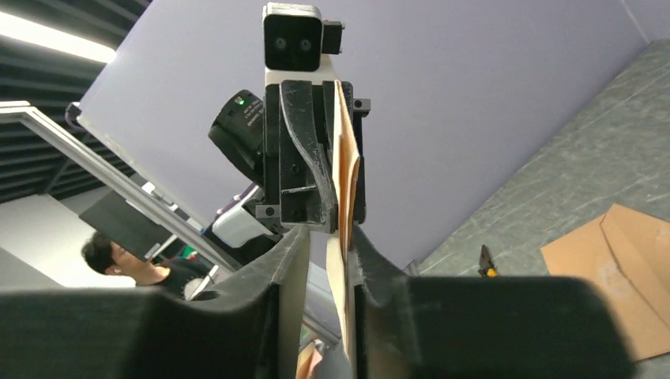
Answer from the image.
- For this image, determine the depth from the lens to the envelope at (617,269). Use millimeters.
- From where the picture was taken, the envelope at (617,269) is about 440 millimeters away.
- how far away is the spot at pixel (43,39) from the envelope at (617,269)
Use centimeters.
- From the envelope at (617,269) to the spot at pixel (43,39) it is 317.7 centimeters.
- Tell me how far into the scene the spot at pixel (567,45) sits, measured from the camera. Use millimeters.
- Measured from the camera, the spot at pixel (567,45) is 739 millimeters away.
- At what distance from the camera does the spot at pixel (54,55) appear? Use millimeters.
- From where the picture was taken, the spot at pixel (54,55) is about 2749 millimeters away.
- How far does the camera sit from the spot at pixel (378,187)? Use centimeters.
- In this image, the depth of the spot at pixel (378,187) is roughly 81.8 centimeters.
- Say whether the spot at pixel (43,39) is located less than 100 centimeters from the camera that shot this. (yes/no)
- no
